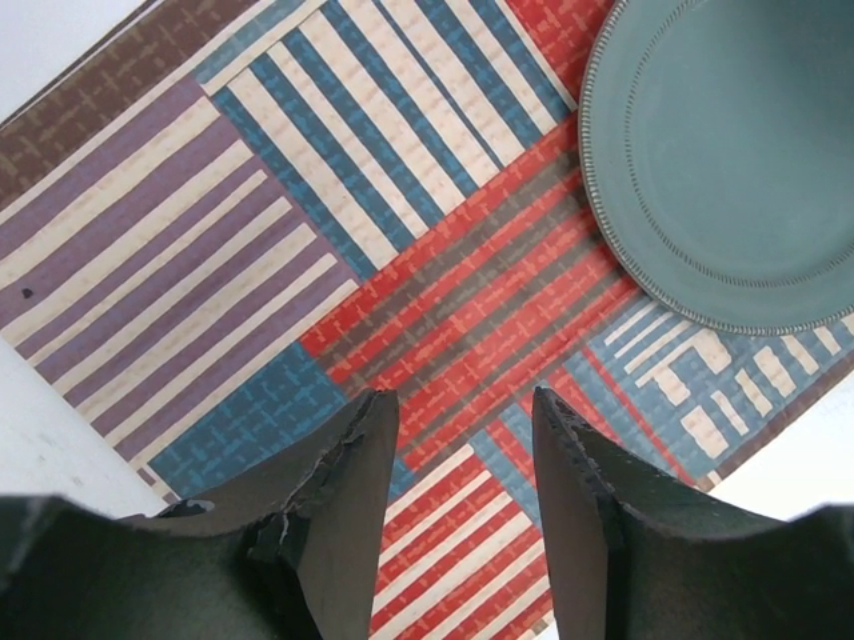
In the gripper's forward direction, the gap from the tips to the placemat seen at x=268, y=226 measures 15.2 cm.
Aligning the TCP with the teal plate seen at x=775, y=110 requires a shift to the right.
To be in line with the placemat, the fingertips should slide 10.2 cm to the left.
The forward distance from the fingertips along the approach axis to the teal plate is 21.5 cm.
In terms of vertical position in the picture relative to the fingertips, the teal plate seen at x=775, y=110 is further up.
